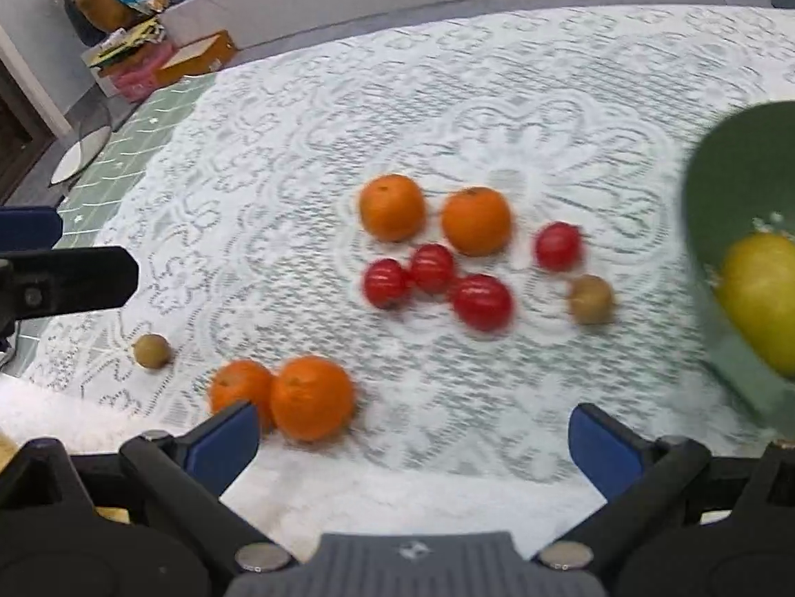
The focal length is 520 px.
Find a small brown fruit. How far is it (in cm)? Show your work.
Position in the image: (589, 295)
Edge pixels: (591, 275), (591, 324)
Apparent span = 324 - 275 = 49 px
Real span ≈ 2.6 cm
Distance = focal length × real span / apparent span = 520 × 2.6 / 49 = 27.6 cm
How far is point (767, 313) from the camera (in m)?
0.19
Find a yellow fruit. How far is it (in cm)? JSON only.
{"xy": [773, 292], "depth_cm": 18.8}
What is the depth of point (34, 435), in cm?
35.2
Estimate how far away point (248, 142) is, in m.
0.52
